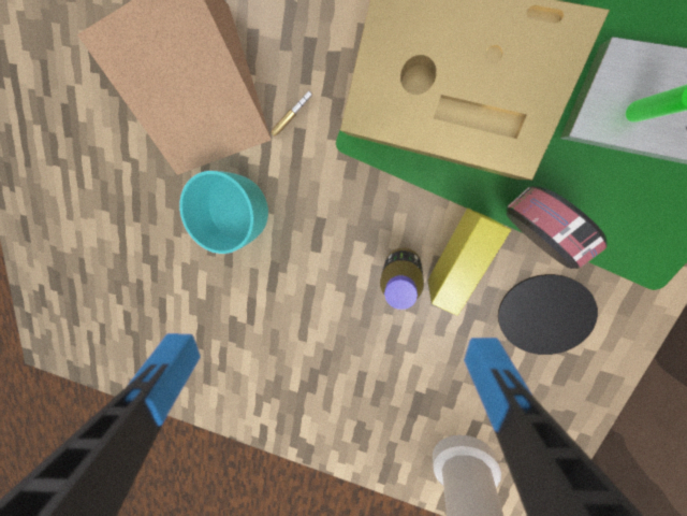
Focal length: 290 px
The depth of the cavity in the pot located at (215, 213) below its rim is 46 mm.
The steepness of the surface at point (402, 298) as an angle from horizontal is 0 deg.
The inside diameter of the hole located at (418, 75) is 33 mm.
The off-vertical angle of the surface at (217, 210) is 90 deg.
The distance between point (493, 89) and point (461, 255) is 152 mm.
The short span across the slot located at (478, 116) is 21 mm.
